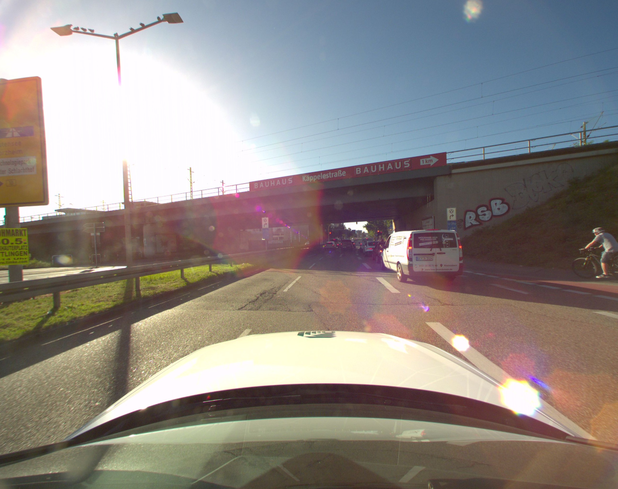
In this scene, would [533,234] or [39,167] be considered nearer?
[39,167]

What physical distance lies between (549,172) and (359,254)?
15.0 m

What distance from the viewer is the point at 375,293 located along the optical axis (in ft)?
20.9

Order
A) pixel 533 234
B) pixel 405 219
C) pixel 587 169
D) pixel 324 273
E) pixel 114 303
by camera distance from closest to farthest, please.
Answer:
pixel 114 303
pixel 324 273
pixel 533 234
pixel 587 169
pixel 405 219

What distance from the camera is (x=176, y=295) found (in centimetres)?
644

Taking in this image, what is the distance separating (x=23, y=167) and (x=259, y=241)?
2383 inches

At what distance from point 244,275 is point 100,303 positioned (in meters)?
5.11

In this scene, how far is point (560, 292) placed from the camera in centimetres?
588

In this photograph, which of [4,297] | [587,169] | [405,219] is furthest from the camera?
[405,219]

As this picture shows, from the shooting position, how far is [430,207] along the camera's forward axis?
20155 millimetres

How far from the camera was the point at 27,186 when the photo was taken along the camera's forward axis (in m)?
5.65

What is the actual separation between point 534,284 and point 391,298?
4.84 metres

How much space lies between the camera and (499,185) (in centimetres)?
1658

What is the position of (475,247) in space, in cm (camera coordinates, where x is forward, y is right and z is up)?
(1410, 988, -24)

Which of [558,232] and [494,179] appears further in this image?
[494,179]

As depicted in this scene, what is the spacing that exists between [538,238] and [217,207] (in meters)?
28.5

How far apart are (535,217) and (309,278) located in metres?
14.0

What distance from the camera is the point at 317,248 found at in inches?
1559

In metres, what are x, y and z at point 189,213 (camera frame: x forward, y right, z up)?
(29.70, -15.87, 3.74)

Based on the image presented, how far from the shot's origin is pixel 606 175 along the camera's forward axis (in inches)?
501

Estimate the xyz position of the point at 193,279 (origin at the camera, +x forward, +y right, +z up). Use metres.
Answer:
(7.96, -4.12, -1.22)

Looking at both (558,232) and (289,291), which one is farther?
(558,232)

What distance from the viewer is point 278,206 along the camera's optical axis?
25.1 m
